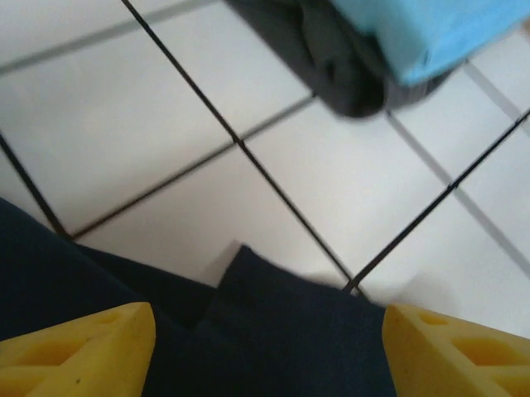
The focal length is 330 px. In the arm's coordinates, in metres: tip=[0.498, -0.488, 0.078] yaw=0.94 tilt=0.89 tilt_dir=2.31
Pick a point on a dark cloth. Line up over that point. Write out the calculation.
Dark cloth: pixel (348, 79)
Spot straight below the gripper: (235, 327)
Gap right in the image ≈ 0.060 m
Gap up in the image ≈ 0.139 m
Image right, in the arm's axes = (cos(yaw), sin(yaw)) = (cos(0.94), sin(0.94)) = (0.590, 0.808)
Image up, in the arm's axes = (-sin(yaw), cos(yaw)) = (-0.808, 0.590)
Move = gap right × image right + gap up × image up = 0.060 × (0.590, 0.808) + 0.139 × (-0.808, 0.590) = (-0.077, 0.130) m
New position = tip + move = (0.498, -0.488) + (-0.077, 0.130) = (0.421, -0.358) m
Distance to move = √((-0.077)² + 0.130²) = 0.151 m
Lined up already (within 0.02 m)? 0.151 ≥ 0.02, so no
